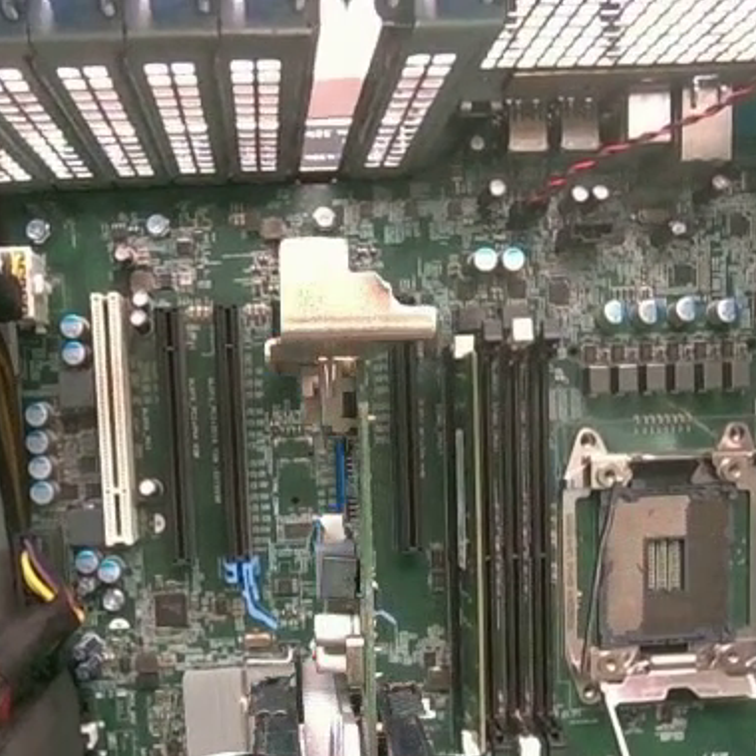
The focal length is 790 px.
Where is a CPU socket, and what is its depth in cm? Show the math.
Pixel: (665, 569)
Edge pixels: (660, 454), (666, 692)
Apparent size = √((666 − 660)² + (692 − 454)²) = 238 px
Physical size ≈ 8.6 cm
Depth = focal length × physical size ÷ apparent size = 790 × 8.6 ÷ 238 = 28.5 cm
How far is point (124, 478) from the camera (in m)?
0.27
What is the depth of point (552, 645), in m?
0.29
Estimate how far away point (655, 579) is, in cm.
29.0
